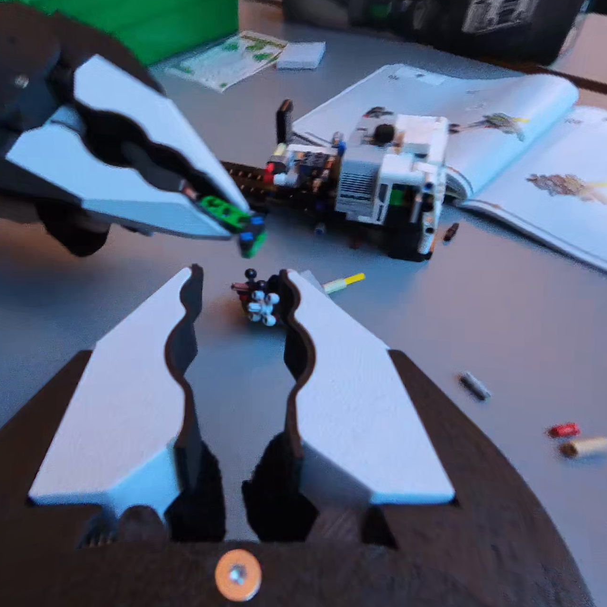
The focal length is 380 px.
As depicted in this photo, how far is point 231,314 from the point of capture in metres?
0.249

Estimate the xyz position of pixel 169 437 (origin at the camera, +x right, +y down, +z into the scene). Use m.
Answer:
(-0.026, 0.025, 0.068)

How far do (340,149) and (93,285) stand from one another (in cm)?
19.8

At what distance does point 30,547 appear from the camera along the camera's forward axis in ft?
0.162

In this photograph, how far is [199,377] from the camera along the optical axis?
0.220 metres

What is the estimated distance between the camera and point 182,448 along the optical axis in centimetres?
6.7

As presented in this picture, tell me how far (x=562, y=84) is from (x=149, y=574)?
0.463 metres

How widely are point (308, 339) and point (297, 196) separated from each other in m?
0.201

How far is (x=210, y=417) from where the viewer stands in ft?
0.676

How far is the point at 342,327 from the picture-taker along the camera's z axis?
0.104m

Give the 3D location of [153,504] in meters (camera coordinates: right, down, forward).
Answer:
(-0.028, 0.037, 0.065)

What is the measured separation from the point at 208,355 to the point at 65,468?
171 millimetres

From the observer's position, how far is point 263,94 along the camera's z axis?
43.6 centimetres

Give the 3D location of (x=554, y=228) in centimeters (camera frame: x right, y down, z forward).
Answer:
(16.6, -5.0, 29.2)

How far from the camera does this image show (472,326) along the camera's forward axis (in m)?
0.246

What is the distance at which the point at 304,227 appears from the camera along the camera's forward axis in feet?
0.985

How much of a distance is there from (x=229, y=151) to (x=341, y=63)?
0.210 m
